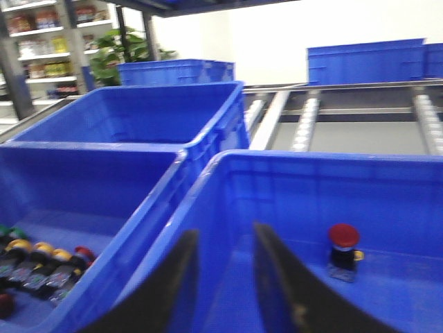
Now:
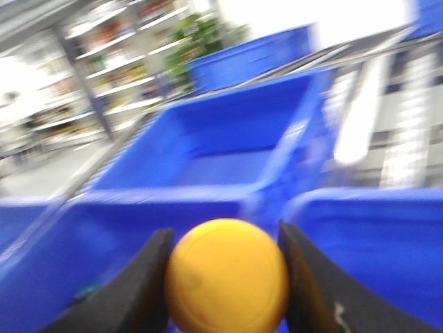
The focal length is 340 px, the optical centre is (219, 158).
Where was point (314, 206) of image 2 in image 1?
[230, 159]
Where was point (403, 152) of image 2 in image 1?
hidden
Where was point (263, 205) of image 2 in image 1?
[190, 158]
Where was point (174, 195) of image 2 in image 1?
[109, 147]
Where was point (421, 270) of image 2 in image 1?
[296, 218]
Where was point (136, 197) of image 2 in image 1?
[68, 146]
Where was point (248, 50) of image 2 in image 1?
[177, 67]
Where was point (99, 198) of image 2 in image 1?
[24, 145]
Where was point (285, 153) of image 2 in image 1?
[211, 127]
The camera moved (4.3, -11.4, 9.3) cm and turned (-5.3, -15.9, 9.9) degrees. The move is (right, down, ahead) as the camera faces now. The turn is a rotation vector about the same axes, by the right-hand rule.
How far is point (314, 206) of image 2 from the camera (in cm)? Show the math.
Match in image 1: (230, 159)
Lens distortion: small
Corrected for the turn = (230, 159) rotated by (5.3, 15.9, -9.9) degrees = (325, 116)
Parallax in y = 116 - 206 = -90 px
Pixels from centre = 116 - 158 = -42 px
Depth = (focal length · move down - pixels from centre · move ahead) / parallax = (340 · (-11.4) - (-42) · 9.3) / (-90) = (-3876 - (-390.6)) / (-90) = -3485.4 / (-90) = 38.7 cm
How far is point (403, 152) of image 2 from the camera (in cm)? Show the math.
Match in image 1: hidden, so can't triangulate
Estimated depth ≈ 61.4 cm
